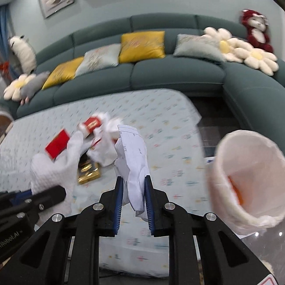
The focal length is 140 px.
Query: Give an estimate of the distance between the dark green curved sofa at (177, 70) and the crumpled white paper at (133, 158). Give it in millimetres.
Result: roughly 908mm
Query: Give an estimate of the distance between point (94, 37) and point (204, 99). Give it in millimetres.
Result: roughly 1360mm
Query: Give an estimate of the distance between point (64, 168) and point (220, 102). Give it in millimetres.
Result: roughly 1374mm
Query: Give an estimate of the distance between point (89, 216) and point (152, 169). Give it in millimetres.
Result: roughly 231mm
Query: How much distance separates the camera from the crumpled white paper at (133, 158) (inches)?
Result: 4.9in.
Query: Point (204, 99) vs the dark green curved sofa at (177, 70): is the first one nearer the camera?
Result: Nope
